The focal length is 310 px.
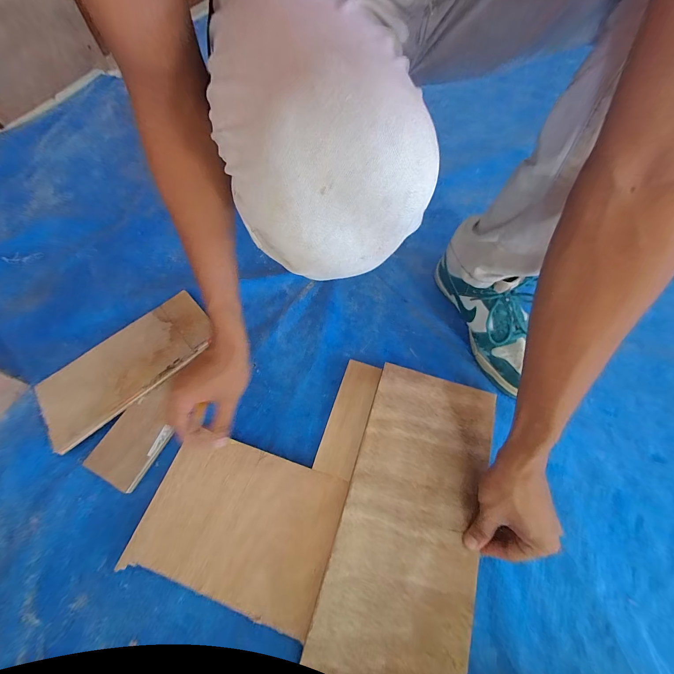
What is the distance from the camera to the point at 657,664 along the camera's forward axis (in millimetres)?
346

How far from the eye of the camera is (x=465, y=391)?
1.463 ft

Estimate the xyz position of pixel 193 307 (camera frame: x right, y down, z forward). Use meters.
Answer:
(-0.239, -0.050, 0.521)

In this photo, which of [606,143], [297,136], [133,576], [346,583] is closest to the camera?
[297,136]

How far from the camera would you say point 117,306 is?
0.556 m

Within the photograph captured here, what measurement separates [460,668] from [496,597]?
0.088 m

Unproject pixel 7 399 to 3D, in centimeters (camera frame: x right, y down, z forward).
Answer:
(-50.0, 9.5, 47.3)

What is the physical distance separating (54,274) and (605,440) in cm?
97.9

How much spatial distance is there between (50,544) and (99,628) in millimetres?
120

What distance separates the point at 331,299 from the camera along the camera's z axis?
0.563 m

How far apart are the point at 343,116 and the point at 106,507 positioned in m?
0.525

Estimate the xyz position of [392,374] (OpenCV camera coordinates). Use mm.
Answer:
(83, 56, 463)

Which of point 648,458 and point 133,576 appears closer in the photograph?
point 133,576

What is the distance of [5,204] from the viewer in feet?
2.238

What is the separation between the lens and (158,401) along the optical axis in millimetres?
461

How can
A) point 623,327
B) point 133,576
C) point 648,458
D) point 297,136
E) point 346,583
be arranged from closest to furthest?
point 297,136 → point 623,327 → point 346,583 → point 133,576 → point 648,458

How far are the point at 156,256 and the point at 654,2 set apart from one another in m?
0.685

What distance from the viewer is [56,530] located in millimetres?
402

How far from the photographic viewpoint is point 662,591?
1.231 ft

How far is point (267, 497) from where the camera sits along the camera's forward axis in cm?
40.2

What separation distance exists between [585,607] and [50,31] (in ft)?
5.486

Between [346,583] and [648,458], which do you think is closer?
[346,583]
